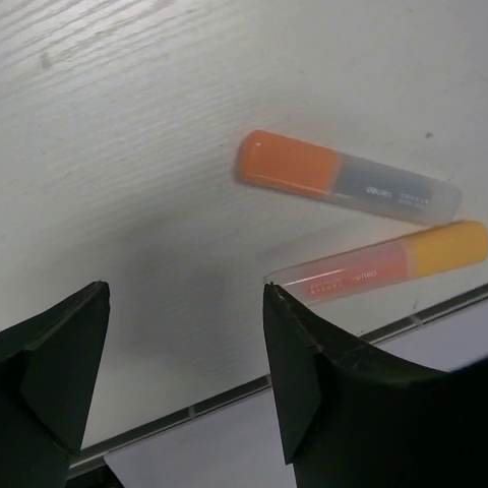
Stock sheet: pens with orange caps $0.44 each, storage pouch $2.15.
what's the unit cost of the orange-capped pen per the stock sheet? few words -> $0.44 each
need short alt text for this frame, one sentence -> Two capped highlighters lie on a pale tabletop in front of a black gripper.
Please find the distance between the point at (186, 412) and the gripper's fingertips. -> 0.131 metres
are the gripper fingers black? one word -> Yes
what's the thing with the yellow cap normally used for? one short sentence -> It's used to mark or highlight text on paper.
